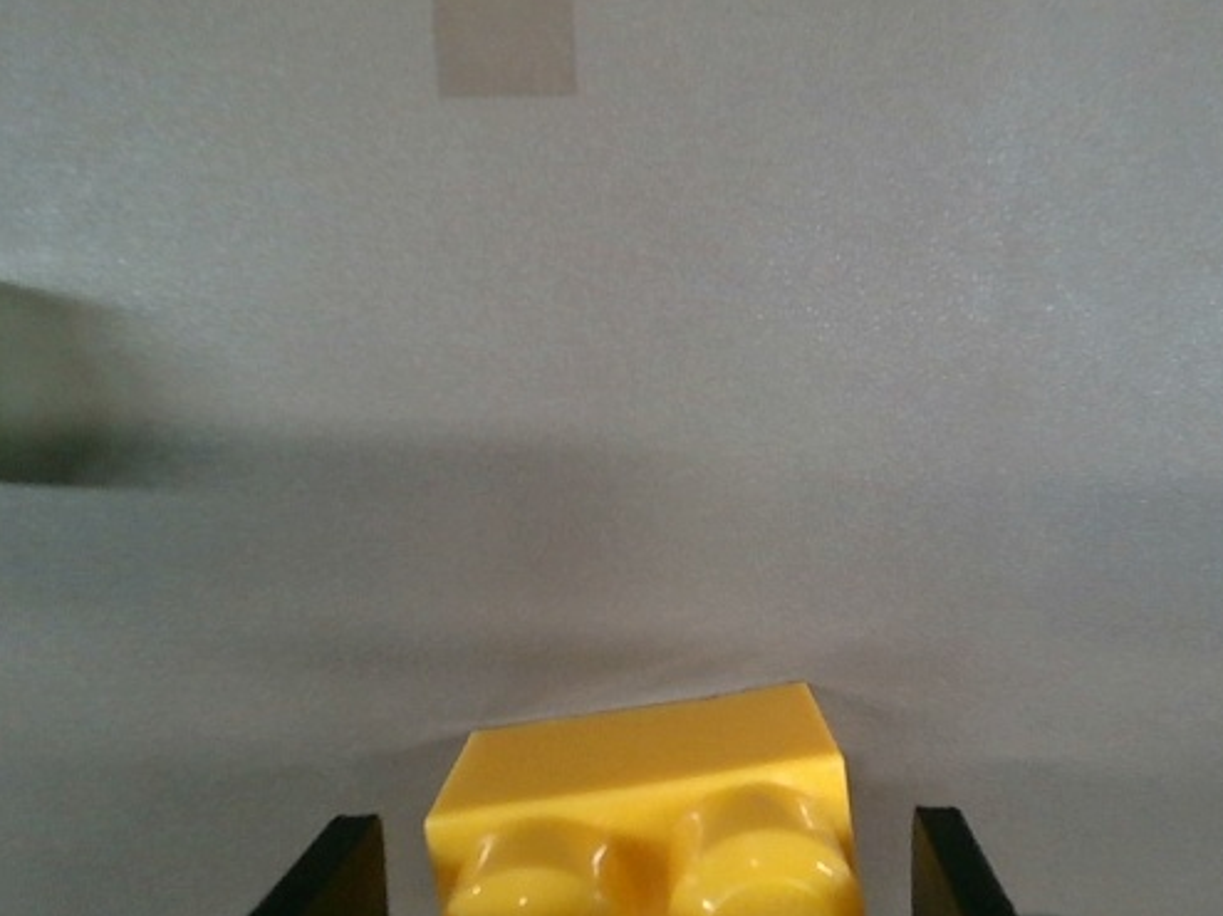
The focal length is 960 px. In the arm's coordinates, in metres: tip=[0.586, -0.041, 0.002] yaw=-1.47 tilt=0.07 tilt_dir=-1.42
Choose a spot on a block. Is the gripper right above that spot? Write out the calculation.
Block: at (644, 860)
Going straight down, the gripper lands at: (653, 836)
Offset right in the image ≈ -0.001 m
Offset up in the image ≈ 0.007 m, ignoring height (the point only appears below the landing spot because of the viewpoint)
Image right, in the arm's axes = (cos(yaw), sin(yaw)) = (cos(-1.47), sin(-1.47)) = (0.101, -0.995)
Image up, in the arm's axes = (-sin(yaw), cos(yaw)) = (0.995, 0.101)
Move = offset right × image right + offset up × image up = -0.001 × (0.101, -0.995) + 0.007 × (0.995, 0.101) = (0.007, 0.002) m
Target = tip + move = (0.586, -0.041) + (0.007, 0.002) = (0.593, -0.039) m
Length of the move = √(0.007² + 0.002²) = 0.007 m
Lined up (within 0.02 m)? 0.007 < 0.02, so yes
